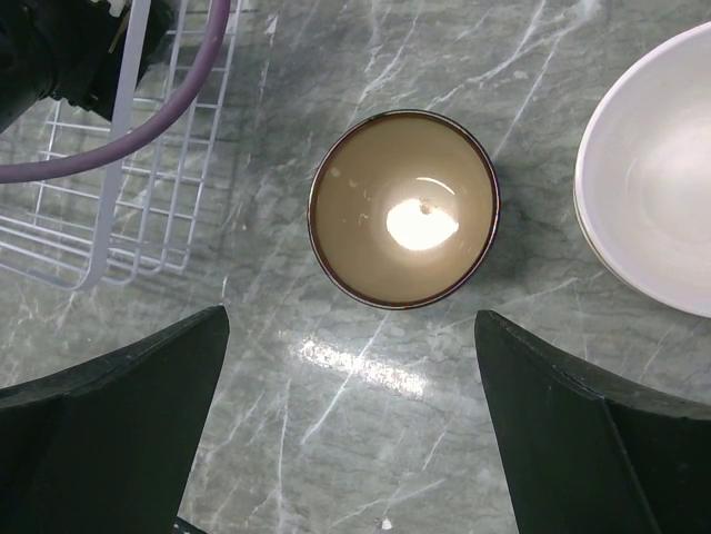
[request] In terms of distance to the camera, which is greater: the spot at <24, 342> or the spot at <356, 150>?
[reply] The spot at <24, 342> is more distant.
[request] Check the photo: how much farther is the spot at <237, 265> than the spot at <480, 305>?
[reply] Around 0.074m, I think.
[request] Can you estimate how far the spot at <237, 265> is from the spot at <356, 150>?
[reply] The distance is about 0.152m.
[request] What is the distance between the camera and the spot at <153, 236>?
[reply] Maybe 0.393m.
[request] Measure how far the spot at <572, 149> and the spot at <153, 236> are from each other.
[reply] 0.346m
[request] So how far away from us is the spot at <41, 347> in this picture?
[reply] 0.447m.
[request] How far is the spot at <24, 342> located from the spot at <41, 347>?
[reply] It comes to 0.028m.
